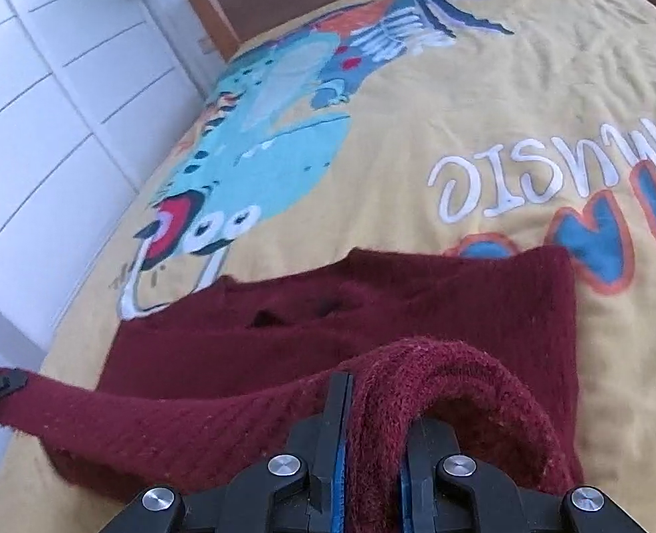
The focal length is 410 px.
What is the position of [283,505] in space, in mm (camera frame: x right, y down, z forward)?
(-10, 46, 71)

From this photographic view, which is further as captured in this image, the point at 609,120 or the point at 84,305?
the point at 84,305

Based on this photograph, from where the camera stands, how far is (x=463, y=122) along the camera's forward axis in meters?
0.492

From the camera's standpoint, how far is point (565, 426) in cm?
18.8

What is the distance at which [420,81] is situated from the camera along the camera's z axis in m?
0.661

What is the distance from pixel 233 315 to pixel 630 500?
0.377 metres

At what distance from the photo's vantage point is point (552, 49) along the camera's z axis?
0.552m

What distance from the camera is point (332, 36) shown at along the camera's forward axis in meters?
1.109

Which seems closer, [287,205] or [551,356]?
[551,356]

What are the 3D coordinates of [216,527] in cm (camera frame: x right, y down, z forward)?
(-2.2, 4.8, 6.5)

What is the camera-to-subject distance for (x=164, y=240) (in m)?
0.691

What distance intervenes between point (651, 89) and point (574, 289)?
36.3cm

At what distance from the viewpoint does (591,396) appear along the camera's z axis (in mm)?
205

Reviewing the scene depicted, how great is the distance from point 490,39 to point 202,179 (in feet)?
2.105

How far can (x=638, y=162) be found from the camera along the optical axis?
306 mm

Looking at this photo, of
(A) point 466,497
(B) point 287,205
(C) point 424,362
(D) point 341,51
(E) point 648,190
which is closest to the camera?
(A) point 466,497

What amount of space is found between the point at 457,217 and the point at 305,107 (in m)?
0.567

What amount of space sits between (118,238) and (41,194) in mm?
488

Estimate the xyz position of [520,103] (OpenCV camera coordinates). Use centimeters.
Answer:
(24.6, -21.5, 46.8)

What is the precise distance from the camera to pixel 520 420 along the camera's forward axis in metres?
0.106

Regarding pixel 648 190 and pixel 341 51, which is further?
pixel 341 51

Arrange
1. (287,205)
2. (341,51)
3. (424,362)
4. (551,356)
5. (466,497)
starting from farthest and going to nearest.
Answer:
(341,51)
(287,205)
(551,356)
(424,362)
(466,497)

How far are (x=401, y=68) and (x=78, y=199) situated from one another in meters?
1.108
